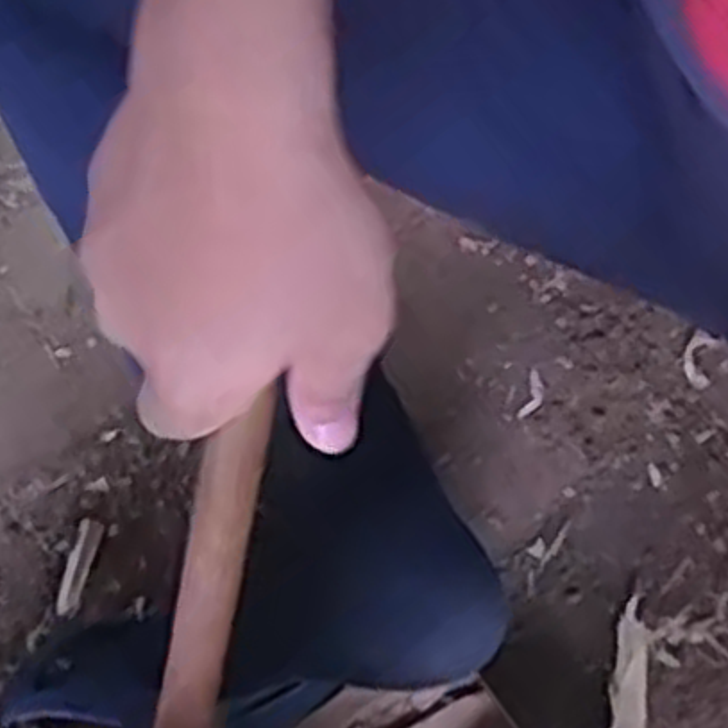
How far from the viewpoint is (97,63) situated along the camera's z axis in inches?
20.31

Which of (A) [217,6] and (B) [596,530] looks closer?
(A) [217,6]

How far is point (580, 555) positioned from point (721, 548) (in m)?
0.069

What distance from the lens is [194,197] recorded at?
287mm

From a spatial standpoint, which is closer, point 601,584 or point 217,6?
point 217,6

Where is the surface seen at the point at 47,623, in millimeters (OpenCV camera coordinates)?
(-165, 133, 661)

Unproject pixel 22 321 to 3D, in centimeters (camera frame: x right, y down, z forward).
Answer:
(-19.9, -2.6, 71.2)

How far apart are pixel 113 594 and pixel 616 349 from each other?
293 mm

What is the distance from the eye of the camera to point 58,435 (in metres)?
0.690

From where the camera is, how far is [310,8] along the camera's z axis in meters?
0.270

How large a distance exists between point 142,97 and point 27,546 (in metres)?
0.443

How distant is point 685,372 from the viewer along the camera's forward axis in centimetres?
65.0

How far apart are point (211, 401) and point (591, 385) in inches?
14.20

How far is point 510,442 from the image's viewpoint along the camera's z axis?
0.655 meters

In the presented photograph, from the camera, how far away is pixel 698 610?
0.610 meters

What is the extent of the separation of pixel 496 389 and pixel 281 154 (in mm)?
402

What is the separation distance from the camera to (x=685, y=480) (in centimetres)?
63.3

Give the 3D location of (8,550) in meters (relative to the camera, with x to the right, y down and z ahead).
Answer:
(-0.192, 0.098, 0.677)

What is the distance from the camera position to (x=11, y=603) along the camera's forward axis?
666mm

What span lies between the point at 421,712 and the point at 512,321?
8.38 inches

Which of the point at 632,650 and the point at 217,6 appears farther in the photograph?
the point at 632,650
